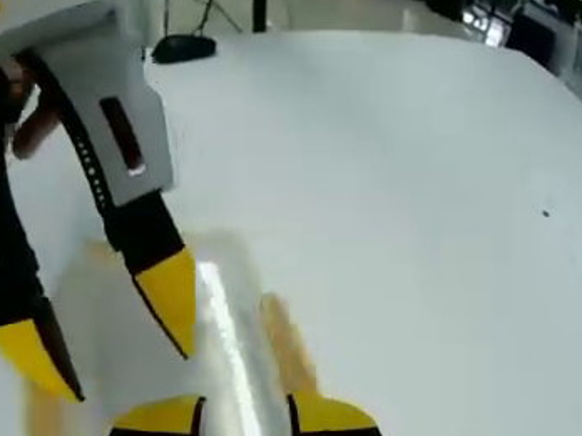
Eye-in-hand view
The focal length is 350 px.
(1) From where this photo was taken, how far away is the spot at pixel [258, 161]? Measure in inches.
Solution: 13.4 in
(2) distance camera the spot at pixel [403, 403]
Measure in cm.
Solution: 20.2 cm
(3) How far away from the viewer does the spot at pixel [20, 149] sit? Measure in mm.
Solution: 119 mm
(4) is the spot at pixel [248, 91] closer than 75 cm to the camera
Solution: yes
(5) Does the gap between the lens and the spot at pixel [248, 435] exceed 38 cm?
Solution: no
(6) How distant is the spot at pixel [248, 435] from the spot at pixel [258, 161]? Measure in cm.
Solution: 24.3 cm
